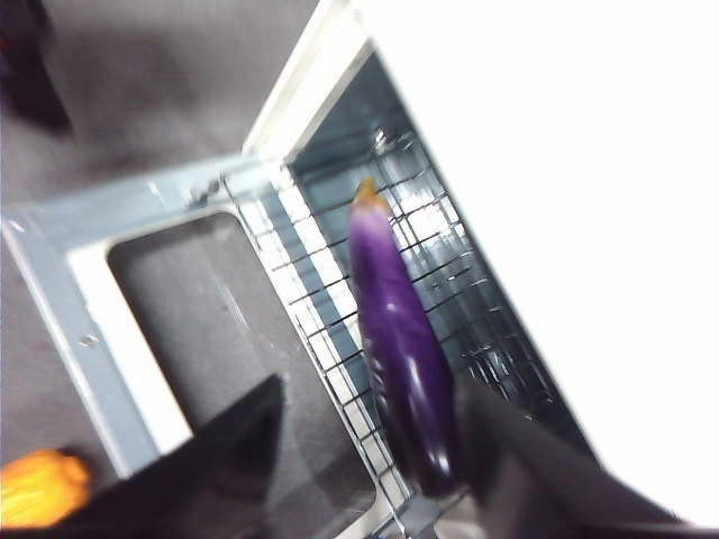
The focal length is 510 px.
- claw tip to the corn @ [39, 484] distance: 218 millimetres.
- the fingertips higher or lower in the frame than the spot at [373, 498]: Higher.
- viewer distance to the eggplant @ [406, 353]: 260 millimetres.
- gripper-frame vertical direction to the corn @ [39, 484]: Down.
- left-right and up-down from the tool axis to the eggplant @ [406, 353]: Right 19 millimetres, down 63 millimetres.
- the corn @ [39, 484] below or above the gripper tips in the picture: Below.
